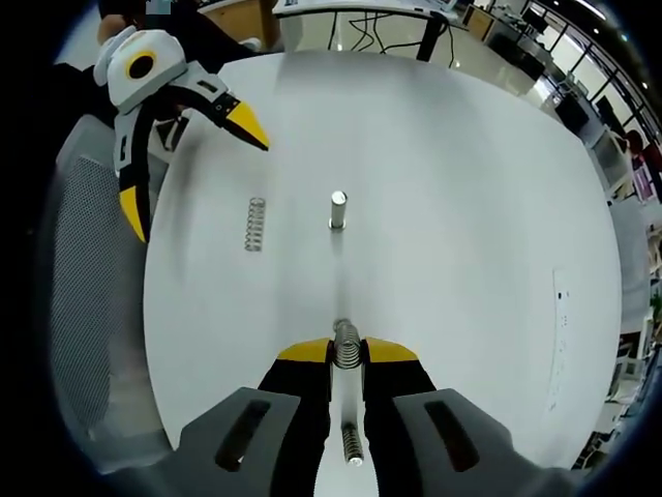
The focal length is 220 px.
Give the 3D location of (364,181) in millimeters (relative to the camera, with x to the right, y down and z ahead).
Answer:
(26, -66, 226)

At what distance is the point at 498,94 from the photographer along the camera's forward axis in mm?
321

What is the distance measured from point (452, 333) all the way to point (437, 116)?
11.63 inches

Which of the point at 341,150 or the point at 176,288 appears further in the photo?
the point at 341,150

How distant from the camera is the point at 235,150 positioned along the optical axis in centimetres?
23.1

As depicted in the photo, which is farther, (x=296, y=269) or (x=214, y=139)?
(x=214, y=139)

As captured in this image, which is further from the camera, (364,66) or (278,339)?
(364,66)

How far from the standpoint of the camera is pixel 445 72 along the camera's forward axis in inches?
12.47

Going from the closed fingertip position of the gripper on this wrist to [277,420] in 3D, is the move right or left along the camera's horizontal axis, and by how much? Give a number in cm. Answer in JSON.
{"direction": "left", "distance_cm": 2.1}

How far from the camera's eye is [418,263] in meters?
0.205

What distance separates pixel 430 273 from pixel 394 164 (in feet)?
0.420

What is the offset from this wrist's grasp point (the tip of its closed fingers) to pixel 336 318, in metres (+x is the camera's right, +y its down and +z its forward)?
(-0.007, 0.004, 0.062)

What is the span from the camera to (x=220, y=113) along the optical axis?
0.141 m

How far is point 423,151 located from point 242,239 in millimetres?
233

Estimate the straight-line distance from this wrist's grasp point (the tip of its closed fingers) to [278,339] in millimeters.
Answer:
83

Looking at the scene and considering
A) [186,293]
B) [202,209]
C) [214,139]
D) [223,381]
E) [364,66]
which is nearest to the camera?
[223,381]

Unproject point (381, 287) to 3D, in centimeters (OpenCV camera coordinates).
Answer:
(3.8, 4.0, 19.7)

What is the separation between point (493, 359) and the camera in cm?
17.8

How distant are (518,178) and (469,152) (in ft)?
0.339

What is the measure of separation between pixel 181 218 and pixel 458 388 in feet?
1.183

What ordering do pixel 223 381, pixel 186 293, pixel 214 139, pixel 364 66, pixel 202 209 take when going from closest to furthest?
pixel 223 381 < pixel 186 293 < pixel 202 209 < pixel 214 139 < pixel 364 66

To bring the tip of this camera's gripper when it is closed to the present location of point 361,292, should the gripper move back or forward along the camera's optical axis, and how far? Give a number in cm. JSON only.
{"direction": "forward", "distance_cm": 6.9}

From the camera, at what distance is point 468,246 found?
21.2 centimetres

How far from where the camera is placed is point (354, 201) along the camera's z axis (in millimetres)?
219

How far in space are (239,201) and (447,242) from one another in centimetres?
22.4

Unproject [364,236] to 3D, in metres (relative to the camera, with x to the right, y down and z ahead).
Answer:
(0.024, -0.007, 0.209)

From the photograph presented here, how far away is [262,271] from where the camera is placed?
0.195 m
